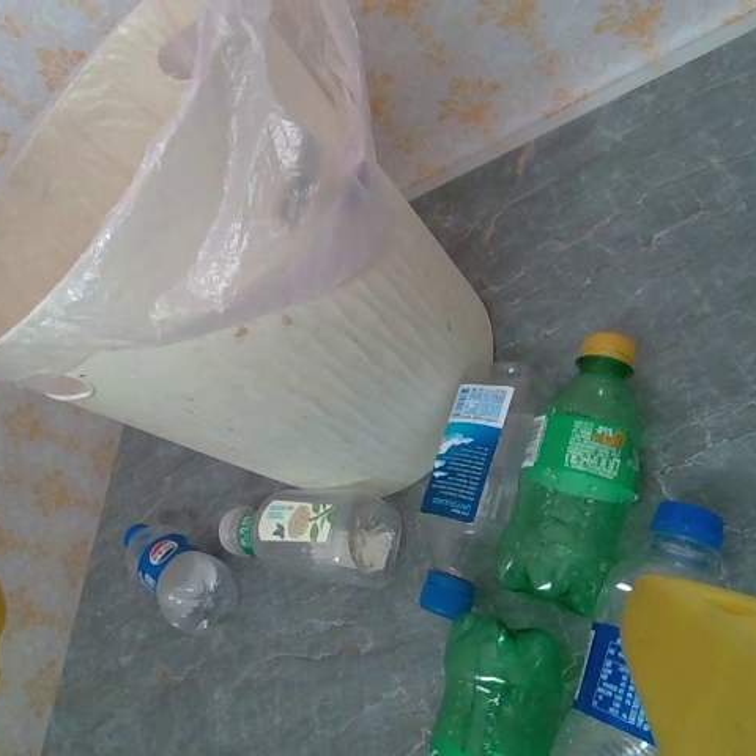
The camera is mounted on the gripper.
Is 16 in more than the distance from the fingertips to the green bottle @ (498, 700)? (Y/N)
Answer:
Y
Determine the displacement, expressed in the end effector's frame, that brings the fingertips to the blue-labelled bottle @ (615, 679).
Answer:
135 mm right; 171 mm down; 117 mm forward
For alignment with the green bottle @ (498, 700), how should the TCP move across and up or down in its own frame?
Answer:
92 mm right; 208 mm down
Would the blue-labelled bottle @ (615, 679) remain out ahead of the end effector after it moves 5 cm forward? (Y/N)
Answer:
Y
